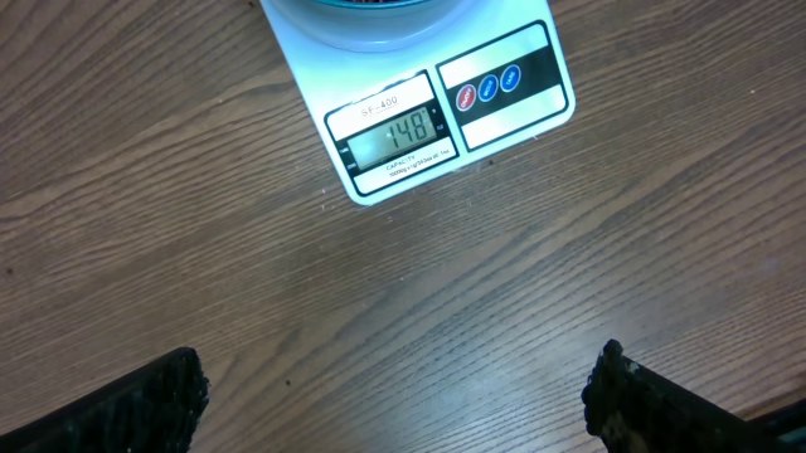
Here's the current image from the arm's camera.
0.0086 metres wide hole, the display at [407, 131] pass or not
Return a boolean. false
